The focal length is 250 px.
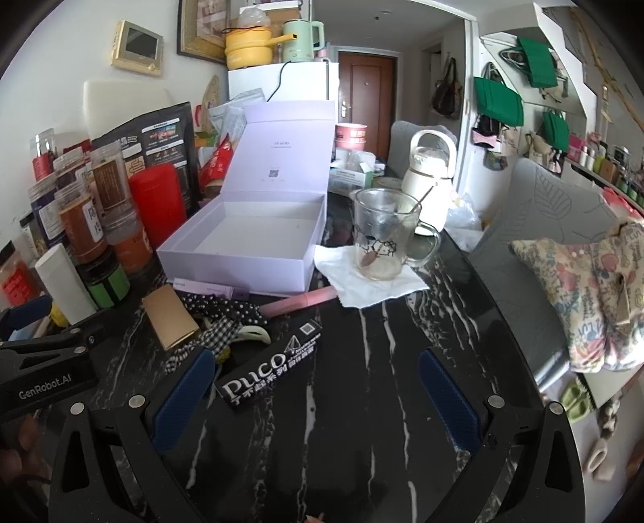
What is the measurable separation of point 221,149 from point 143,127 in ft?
0.686

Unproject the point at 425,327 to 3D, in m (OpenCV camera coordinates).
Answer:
(0.130, 0.063, 0.272)

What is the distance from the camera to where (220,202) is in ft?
1.550

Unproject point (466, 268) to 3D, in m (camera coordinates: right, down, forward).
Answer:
(0.253, -0.010, 0.364)

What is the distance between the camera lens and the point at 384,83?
287.2 centimetres

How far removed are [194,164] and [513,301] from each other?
0.741 metres

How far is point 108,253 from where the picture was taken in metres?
0.268

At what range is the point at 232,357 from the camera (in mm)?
243

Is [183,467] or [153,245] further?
[153,245]

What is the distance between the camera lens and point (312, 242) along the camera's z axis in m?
0.332

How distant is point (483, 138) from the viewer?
1.349 m

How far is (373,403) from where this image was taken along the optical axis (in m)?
0.202

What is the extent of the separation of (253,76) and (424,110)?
8.245ft

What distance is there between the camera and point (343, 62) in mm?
2744

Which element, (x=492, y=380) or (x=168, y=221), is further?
(x=168, y=221)

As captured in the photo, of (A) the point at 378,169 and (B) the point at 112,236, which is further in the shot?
(A) the point at 378,169

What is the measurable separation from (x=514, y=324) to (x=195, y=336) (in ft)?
1.761

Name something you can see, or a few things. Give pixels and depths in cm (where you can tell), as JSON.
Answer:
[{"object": "floral cushion", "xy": [583, 297]}, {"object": "open lilac box", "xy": [245, 245], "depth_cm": 40.9}, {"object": "black marble table", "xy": [362, 422], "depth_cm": 18.8}, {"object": "gold box", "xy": [169, 317], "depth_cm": 23.3}, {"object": "spoon", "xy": [369, 258], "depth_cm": 31.5}, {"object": "black PUCO box", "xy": [269, 368], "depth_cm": 21.0}]
